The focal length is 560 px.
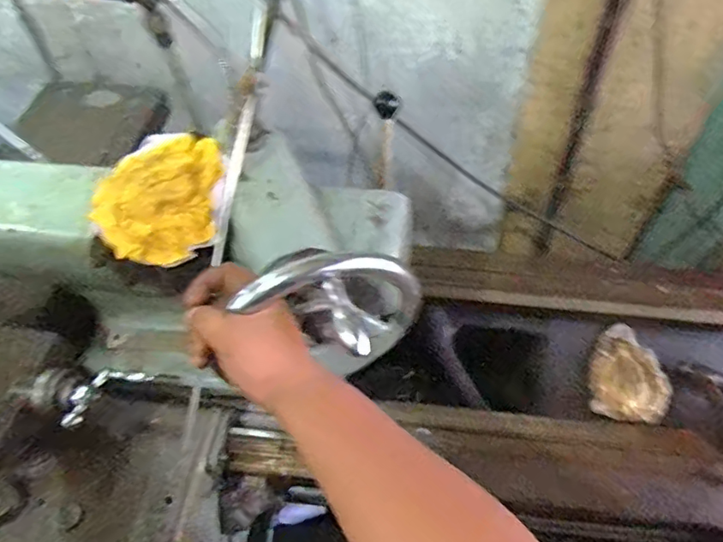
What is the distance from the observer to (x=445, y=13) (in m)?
1.076

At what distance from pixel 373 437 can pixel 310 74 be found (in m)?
0.940

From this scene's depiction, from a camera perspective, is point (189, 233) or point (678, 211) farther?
point (678, 211)

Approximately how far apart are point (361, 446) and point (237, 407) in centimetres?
37.6

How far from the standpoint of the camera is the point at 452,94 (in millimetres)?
1196

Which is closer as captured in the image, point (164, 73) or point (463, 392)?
point (463, 392)

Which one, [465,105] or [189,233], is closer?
[189,233]

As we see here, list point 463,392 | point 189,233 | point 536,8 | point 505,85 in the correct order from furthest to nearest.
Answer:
point 505,85, point 536,8, point 463,392, point 189,233

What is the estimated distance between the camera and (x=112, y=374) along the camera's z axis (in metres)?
0.660

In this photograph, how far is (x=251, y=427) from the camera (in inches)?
28.99

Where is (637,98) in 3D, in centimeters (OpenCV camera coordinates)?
(52.8, -32.7, 103.0)

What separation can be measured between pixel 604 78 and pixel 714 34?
0.187m

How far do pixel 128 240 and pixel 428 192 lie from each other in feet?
3.152

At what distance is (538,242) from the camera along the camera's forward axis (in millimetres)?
1430

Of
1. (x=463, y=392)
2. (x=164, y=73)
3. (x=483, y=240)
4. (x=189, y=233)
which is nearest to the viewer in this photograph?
(x=189, y=233)

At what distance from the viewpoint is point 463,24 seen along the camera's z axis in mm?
1090

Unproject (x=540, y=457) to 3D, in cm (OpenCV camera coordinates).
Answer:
(24.1, 25.1, 71.8)

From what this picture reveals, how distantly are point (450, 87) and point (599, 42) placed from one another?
0.311 m

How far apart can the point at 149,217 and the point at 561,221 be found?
3.513 ft

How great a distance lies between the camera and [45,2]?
3.874 ft

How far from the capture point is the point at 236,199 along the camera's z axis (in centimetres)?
57.0

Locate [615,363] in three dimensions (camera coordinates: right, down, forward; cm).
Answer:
(39.8, 14.5, 83.0)

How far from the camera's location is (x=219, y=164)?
23.08 inches
